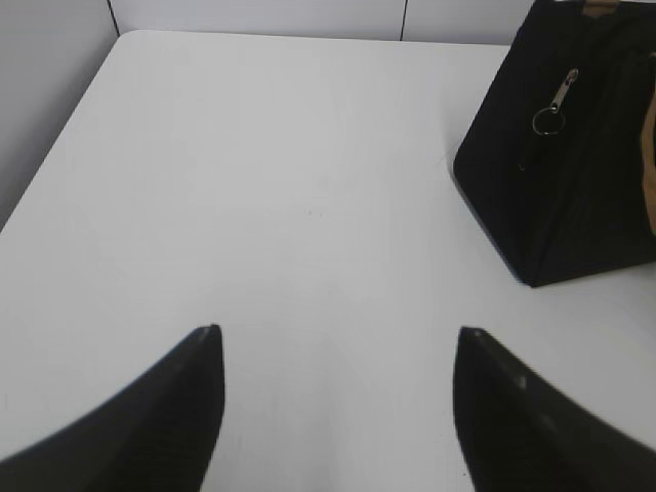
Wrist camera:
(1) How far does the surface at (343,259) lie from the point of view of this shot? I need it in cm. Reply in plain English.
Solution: Estimated at 41.8 centimetres.
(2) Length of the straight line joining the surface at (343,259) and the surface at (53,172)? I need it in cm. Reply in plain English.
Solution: Around 28.7 centimetres.
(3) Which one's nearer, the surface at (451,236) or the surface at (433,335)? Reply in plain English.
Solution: The surface at (433,335).
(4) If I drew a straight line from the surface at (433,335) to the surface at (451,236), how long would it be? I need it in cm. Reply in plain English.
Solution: Best guess: 10.7 centimetres.
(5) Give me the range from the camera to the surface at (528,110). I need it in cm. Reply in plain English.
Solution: The depth is 36.9 centimetres.
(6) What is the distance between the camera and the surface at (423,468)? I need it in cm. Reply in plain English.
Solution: That's 30.5 centimetres.
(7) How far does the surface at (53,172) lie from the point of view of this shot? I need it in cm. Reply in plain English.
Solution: That's 47.5 centimetres.
